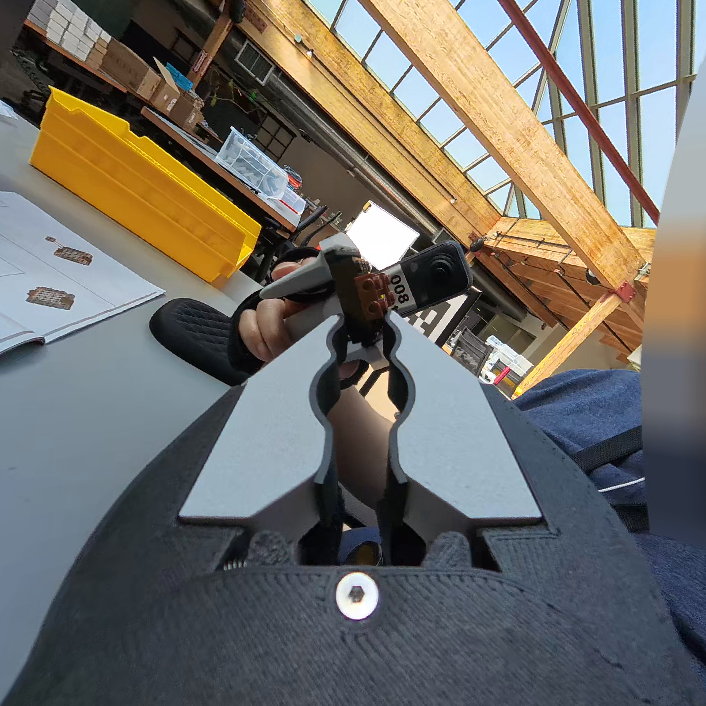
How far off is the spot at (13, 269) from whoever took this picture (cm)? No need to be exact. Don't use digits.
thirty centimetres
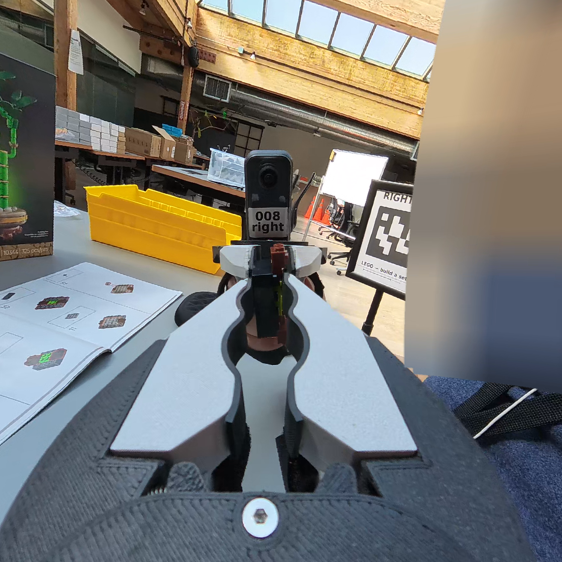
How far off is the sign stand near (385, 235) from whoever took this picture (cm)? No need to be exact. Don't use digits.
ninety-five centimetres
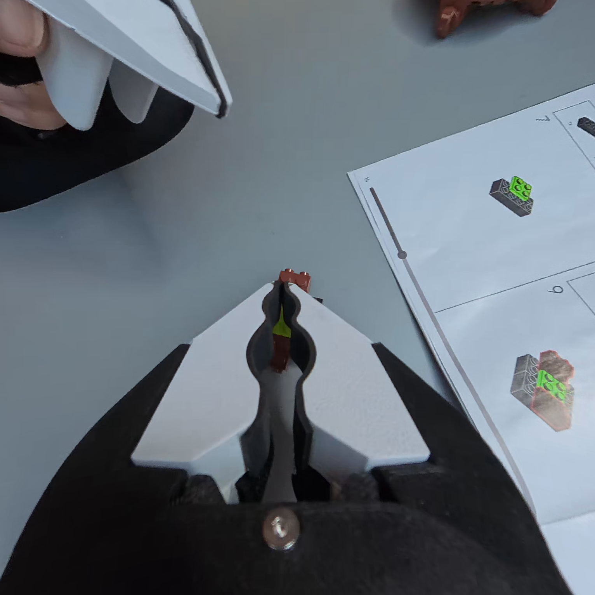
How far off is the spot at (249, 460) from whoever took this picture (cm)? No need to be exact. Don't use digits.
seven centimetres
